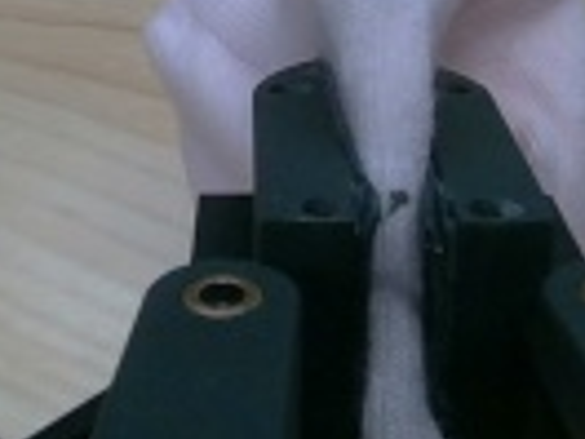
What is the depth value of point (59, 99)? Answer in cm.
20.7cm

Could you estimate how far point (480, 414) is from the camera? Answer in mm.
82mm

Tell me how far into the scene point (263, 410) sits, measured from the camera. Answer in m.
0.062m

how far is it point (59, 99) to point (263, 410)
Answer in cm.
15.8cm

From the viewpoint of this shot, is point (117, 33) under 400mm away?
Yes

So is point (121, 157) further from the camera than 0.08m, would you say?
Yes

